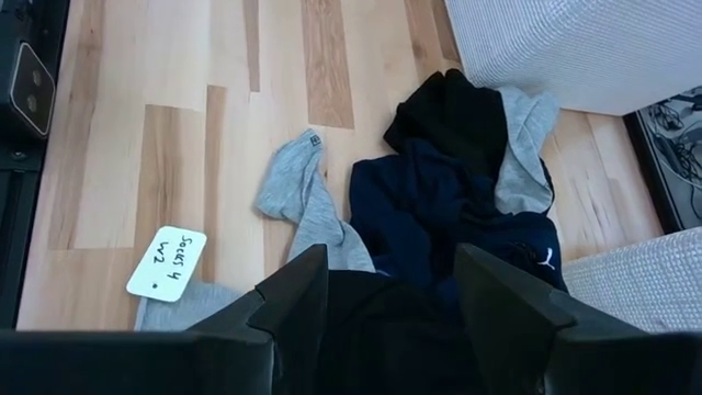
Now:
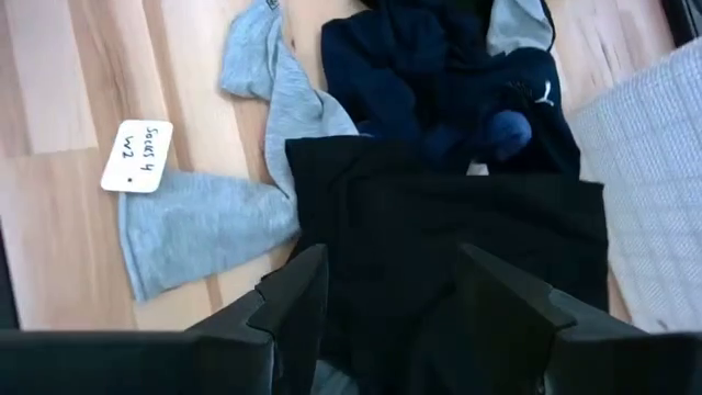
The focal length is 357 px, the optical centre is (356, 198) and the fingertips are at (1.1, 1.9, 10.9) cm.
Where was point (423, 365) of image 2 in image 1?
out of view
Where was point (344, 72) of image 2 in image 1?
[368, 209]
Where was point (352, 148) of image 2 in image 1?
[368, 281]
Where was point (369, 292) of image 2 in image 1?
out of view
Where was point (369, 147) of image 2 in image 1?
[383, 286]
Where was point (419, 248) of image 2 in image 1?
out of view
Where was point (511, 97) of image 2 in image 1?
[517, 256]
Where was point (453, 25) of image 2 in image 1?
[470, 184]
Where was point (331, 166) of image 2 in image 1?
[349, 298]
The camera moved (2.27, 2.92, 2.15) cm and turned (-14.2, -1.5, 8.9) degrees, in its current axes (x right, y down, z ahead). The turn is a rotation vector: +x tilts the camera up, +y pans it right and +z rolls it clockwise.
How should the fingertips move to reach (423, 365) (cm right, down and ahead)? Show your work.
Match in image 1: out of view, so can't triangulate
Depth ≈ 19.2 cm
Right of the camera = (x − centre x) × depth / focal length = (423 − 356) × 19.2 / 357 = 3.6 cm
Down from the camera = (y − centre y) × depth / focal length = (365 − 198) × 19.2 / 357 = 9.0 cm
Offset = (right, down, depth) − fingertips = (3.6, 9.0, 19.2) − (1.1, 1.9, 10.9) = (2.5, 7.1, 8.3) cm
If I closed now, would that point be between the fingertips? no
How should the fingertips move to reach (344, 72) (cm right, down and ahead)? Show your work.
Match in image 1: (368, 209)
Lens distortion: small
Corrected for the turn = (368, 209) rotated by (14.2, 1.5, -8.9) degrees = (372, 117)
Disparity in y = 117 − 72 = 45 px
Pixels from centre = 117 − 198 = -81 px
Depth = (focal length × move down − pixels from centre × move ahead) / disparity = (357 × 2.92 − (-81) × 2.15) / 45 = (1042.44 − (-174.15)) / 45 = 1216.59 / 45 = 27.0 cm
Right of the camera = (x − centre x) × depth / focal length = (344 − 356) × 27.0 / 357 = -0.9 cm
Down from the camera = (y − centre y) × depth / focal length = (72 − 198) × 27.0 / 357 = -9.5 cm
Offset = (right, down, depth) − fingertips = (-0.9, -9.5, 27.0) − (1.1, 1.9, 10.9) = (-2.0, -11.4, 16.1) cm
If I closed now, would that point be between the fingertips? no
